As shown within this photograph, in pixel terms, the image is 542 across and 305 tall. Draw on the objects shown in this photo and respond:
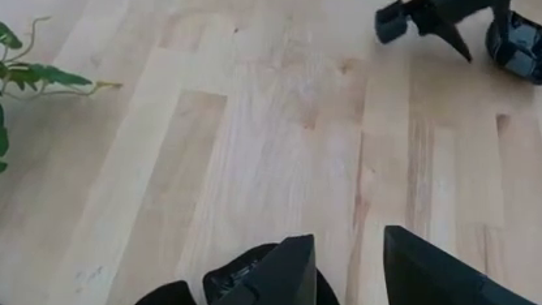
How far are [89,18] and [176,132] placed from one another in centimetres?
18.8

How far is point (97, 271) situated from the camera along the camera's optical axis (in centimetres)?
34.9

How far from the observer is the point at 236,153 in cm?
40.7

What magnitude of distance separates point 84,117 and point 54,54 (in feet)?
0.311

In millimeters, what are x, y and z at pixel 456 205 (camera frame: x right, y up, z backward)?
(172, -49, -377)

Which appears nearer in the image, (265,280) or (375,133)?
(265,280)

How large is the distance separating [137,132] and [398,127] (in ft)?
0.843

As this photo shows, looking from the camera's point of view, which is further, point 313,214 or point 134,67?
point 134,67

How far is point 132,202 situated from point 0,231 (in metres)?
0.107

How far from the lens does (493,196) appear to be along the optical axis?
15.01 inches

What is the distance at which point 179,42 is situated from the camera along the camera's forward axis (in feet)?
1.568

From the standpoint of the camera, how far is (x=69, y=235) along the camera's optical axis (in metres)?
0.365

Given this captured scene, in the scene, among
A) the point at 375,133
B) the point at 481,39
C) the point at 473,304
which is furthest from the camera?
the point at 481,39

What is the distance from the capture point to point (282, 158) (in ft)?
1.324

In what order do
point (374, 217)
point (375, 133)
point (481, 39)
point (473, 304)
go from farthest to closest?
point (481, 39)
point (375, 133)
point (374, 217)
point (473, 304)

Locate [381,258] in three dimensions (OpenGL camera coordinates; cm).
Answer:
(9.5, -9.1, -35.2)

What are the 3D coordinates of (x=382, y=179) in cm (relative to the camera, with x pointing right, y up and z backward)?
(10.5, -2.5, -39.1)

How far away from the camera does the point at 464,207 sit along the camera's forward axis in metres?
0.375

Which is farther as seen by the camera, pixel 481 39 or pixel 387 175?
pixel 481 39

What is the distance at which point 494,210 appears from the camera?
37.4 cm

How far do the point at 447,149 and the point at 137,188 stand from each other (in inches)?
11.72

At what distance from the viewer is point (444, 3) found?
38.0cm
